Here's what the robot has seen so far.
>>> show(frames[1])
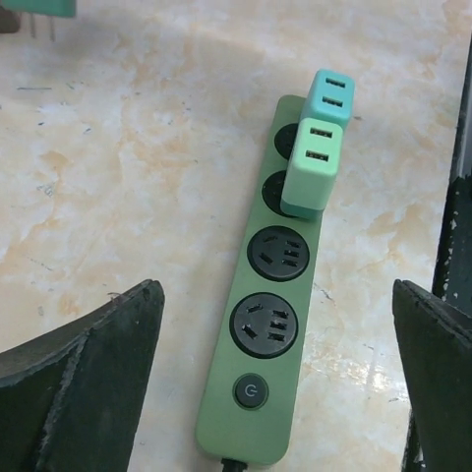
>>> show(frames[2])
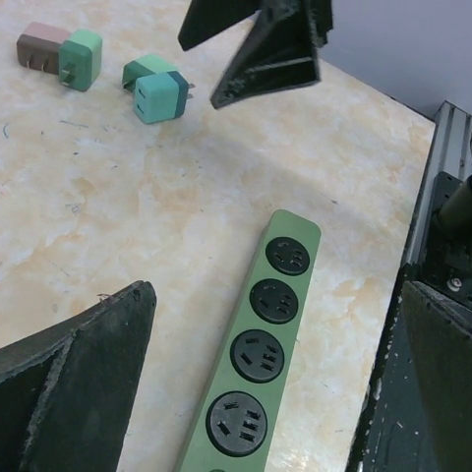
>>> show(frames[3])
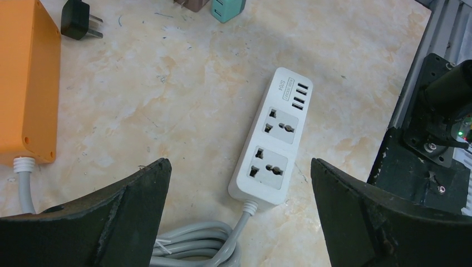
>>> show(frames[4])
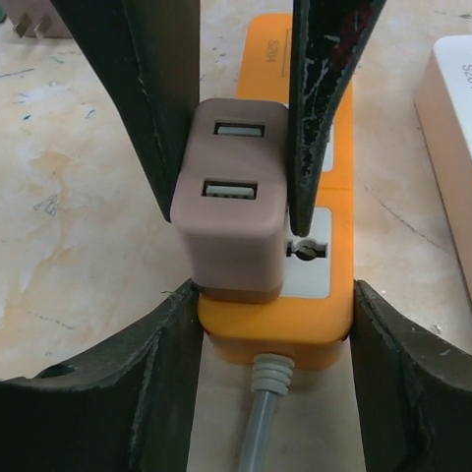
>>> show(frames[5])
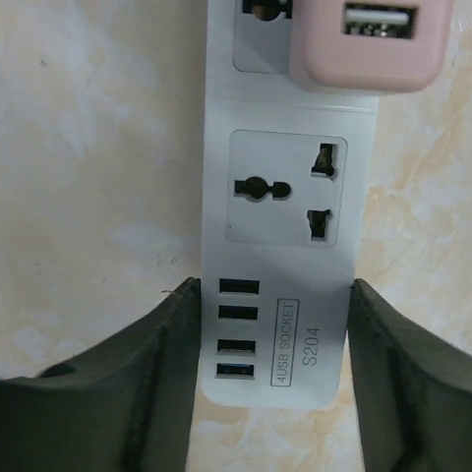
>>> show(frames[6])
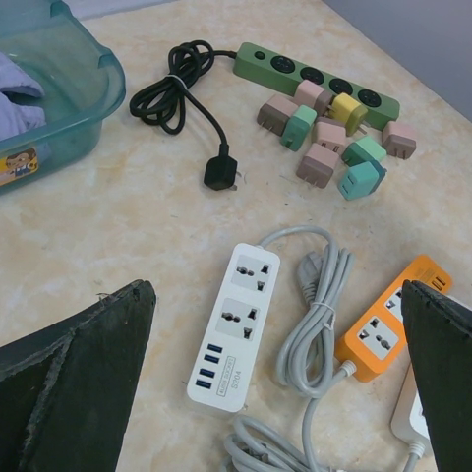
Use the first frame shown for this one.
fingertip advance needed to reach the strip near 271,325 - 1.1in
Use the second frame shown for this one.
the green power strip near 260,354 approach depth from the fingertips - 1.5in
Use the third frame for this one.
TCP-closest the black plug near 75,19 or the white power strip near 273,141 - the white power strip
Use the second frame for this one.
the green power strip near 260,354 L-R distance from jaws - 0.4in to the left
